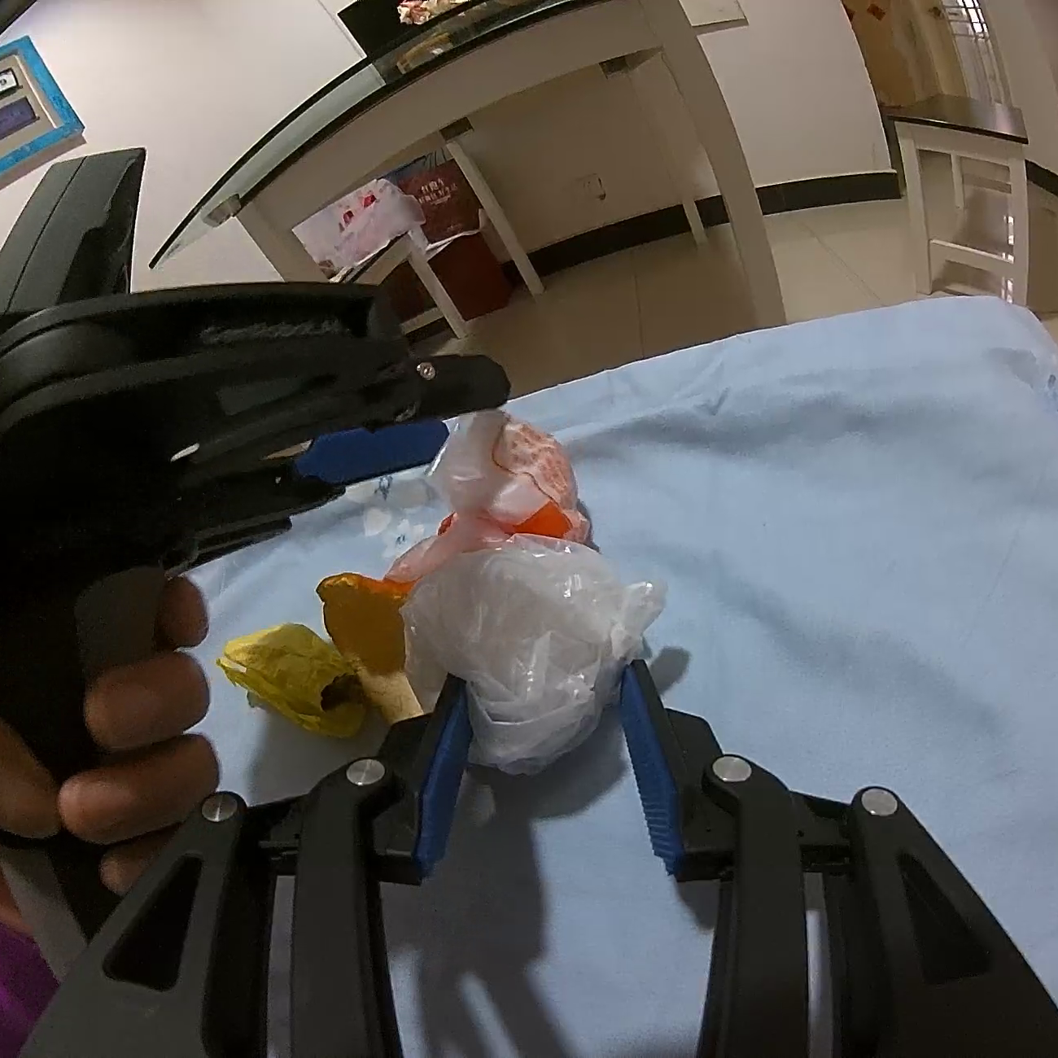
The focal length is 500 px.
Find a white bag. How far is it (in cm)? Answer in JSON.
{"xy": [534, 618], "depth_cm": 11.0}
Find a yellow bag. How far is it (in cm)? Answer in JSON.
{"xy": [290, 666], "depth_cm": 16.3}
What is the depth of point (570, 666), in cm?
10.8
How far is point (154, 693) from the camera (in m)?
0.073
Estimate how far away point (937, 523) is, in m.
0.108
